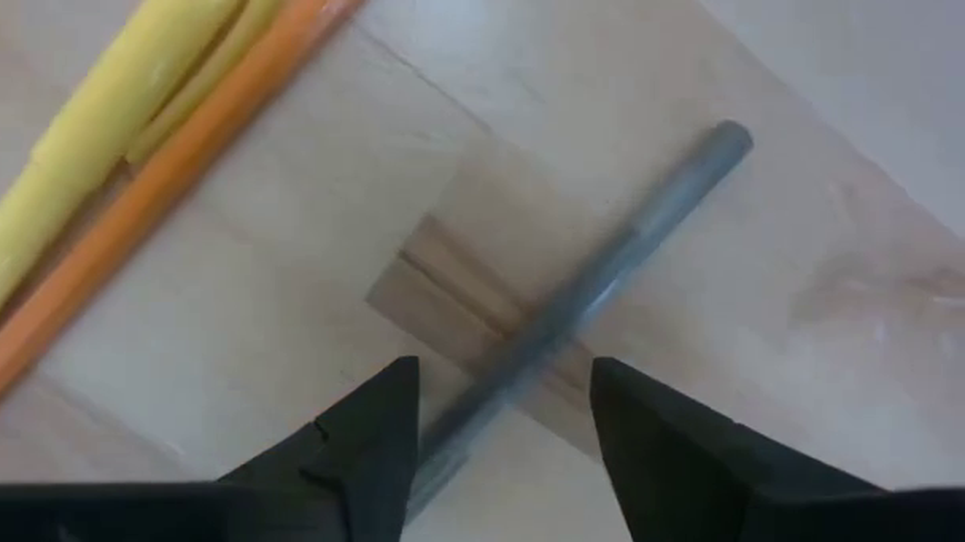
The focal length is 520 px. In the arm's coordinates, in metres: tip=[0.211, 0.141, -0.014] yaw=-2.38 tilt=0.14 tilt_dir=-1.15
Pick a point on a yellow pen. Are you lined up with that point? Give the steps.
Yellow pen: at (91, 110)
Spot straight below the gripper: (505, 373)
Offset right in the image ≈ -0.078 m
Offset up in the image ≈ 0.054 m
Image right, in the arm's axes = (cos(yaw), sin(yaw)) = (cos(-2.38), sin(-2.38)) = (-0.724, -0.690)
Image up, in the arm's axes = (-sin(yaw), cos(yaw)) = (0.690, -0.724)
Move = offset right × image right + offset up × image up = -0.078 × (-0.724, -0.690) + 0.054 × (0.690, -0.724) = (0.094, 0.015) m
Goal = tip + move = (0.211, 0.141) + (0.094, 0.015) = (0.305, 0.156) m
Length of the move = √(0.094² + 0.015²) = 0.095 m
Lined up (within 0.02 m)? 0.095 ≥ 0.02, so no
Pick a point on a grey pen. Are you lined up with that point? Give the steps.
Grey pen: at (600, 286)
Spot straight below the gripper: (505, 373)
Offset right in the image ≈ 0.020 m
Offset up in the image ≈ 0.020 m
Image right, in the arm's axes = (cos(yaw), sin(yaw)) = (cos(-2.38), sin(-2.38)) = (-0.724, -0.690)
Image up, in the arm's axes = (-sin(yaw), cos(yaw)) = (0.690, -0.724)
Move = offset right × image right + offset up × image up = 0.020 × (-0.724, -0.690) + 0.020 × (0.690, -0.724) = (-0.001, -0.028) m
Goal = tip + move = (0.211, 0.141) + (-0.001, -0.028) = (0.210, 0.113) m
Length of the move = √((-0.001)² + (-0.028)²) = 0.028 m
Lined up (within 0.02 m)? 0.028 ≥ 0.02, so no
